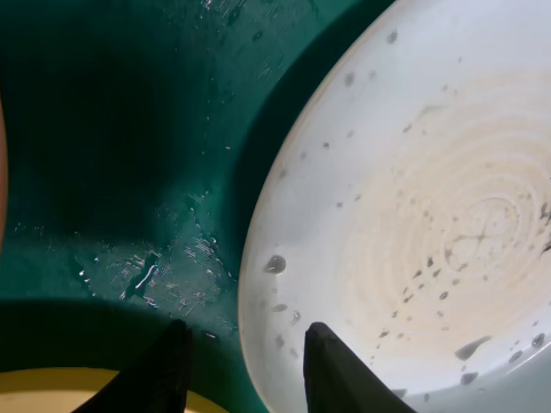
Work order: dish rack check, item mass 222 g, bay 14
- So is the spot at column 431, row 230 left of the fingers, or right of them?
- right
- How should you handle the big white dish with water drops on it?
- Grip its rim firmly; it's wet
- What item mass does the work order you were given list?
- 222 g
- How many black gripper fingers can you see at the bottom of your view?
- There are two black fingers.
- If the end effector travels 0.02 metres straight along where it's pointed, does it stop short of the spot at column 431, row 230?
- yep
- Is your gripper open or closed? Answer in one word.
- Open
